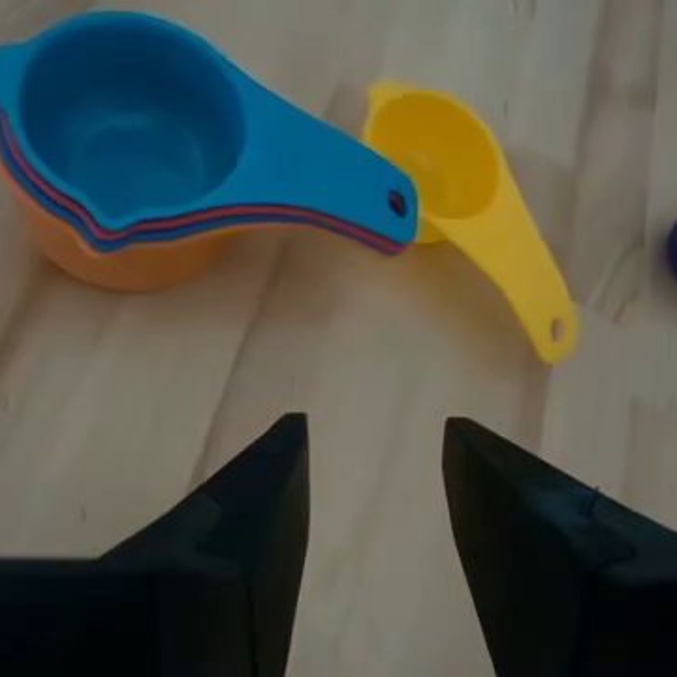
Relative to where the jaws point in the wrist view, the yellow cup near (450, 173) is 0.03 meters up.
Laterally, the yellow cup near (450, 173) lies away from the gripper tips by 0.04 meters right.
Along where the gripper points, the separation between its tips and the yellow cup near (450, 173) is 0.20 meters.
